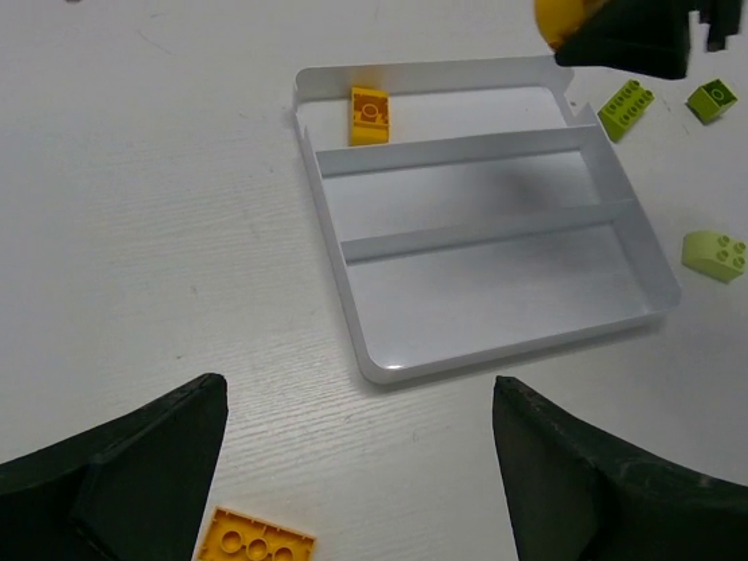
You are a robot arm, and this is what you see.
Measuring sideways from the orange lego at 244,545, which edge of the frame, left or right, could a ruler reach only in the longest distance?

Right

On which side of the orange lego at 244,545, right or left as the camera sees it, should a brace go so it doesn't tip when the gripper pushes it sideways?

Left

